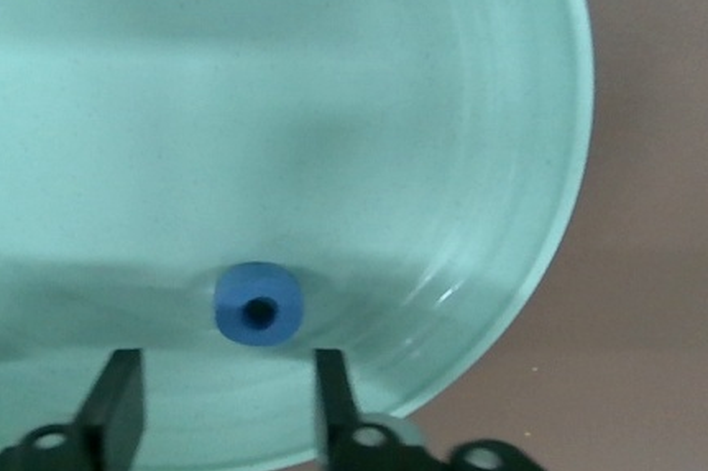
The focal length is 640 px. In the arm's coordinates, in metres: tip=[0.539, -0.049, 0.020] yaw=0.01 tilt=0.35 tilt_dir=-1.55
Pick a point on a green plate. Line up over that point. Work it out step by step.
Green plate: pixel (109, 22)
Spot straight below the gripper: (228, 339)
Offset right in the picture ≈ -0.025 m
Offset up in the picture ≈ 0.088 m
Picture right, in the arm's axes = (cos(yaw), sin(yaw)) = (cos(0.01), sin(0.01)) = (1.000, 0.010)
Picture up, in the arm's axes = (-sin(yaw), cos(yaw)) = (-0.010, 1.000)
Move = offset right · picture right + offset up · picture up = -0.025 · (1.000, 0.010) + 0.088 · (-0.010, 1.000) = (-0.026, 0.088) m
Goal = tip + move = (0.539, -0.049) + (-0.026, 0.088) = (0.513, 0.039) m
Distance to move = √((-0.026)² + 0.088²) = 0.092 m
Lined up before the move (within 0.02 m)? 0.092 ≥ 0.02, so no
